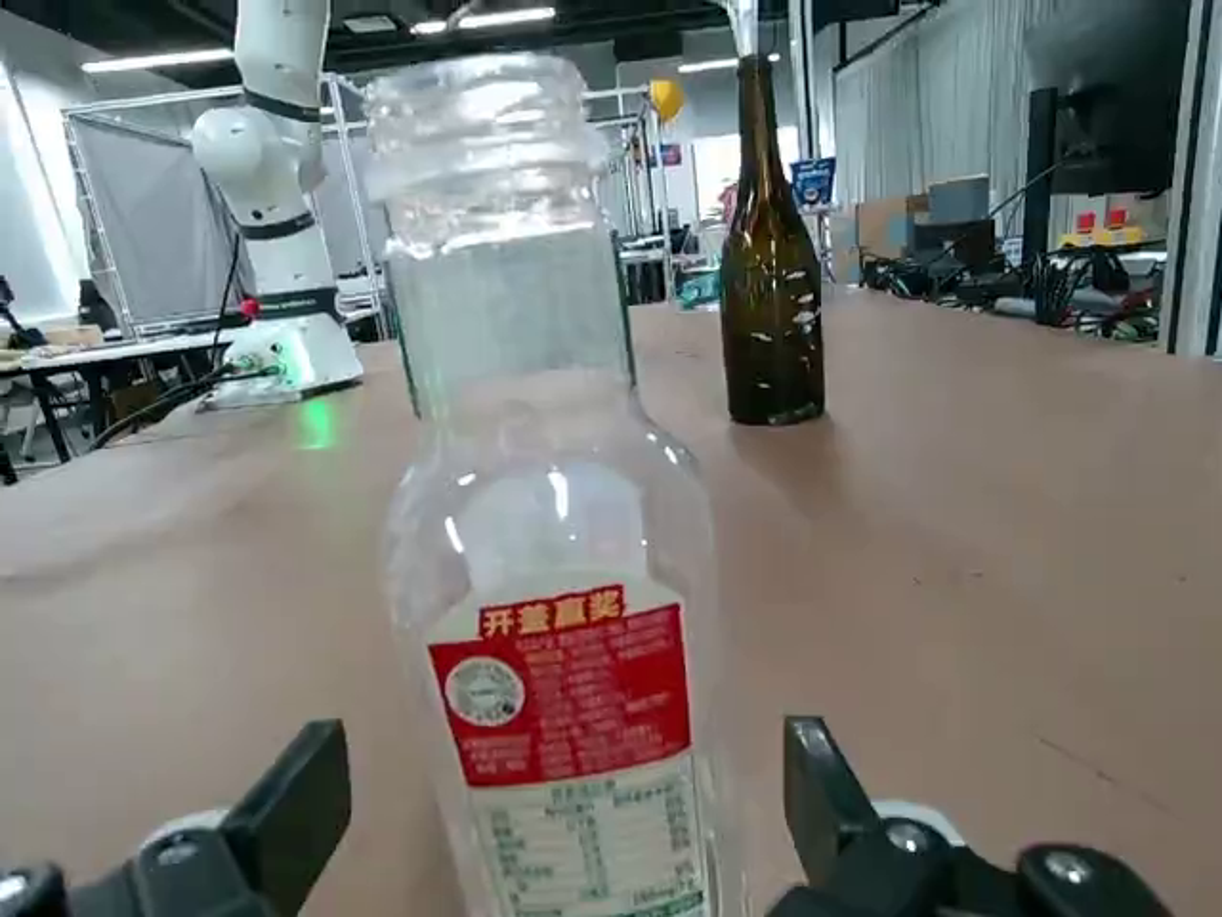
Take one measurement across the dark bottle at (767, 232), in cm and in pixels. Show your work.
Physical size ≈ 29.2 cm
Edge pixels: (761, 55), (775, 424)
Size in pixels = √((775 − 761)² + (424 − 55)²) = 369 px
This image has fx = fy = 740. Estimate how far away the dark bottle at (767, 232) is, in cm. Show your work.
Distance from the camera = focal length × physical size / size in pixels = 740 × 29.2 / 369 = 58.6 cm
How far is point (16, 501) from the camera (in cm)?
70.1
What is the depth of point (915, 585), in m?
0.35
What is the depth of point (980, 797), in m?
0.22
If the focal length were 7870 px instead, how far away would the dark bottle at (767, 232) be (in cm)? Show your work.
Distance from the camera = focal length × physical size / size in pixels = 7870 × 29.2 / 369 = 622.8 cm
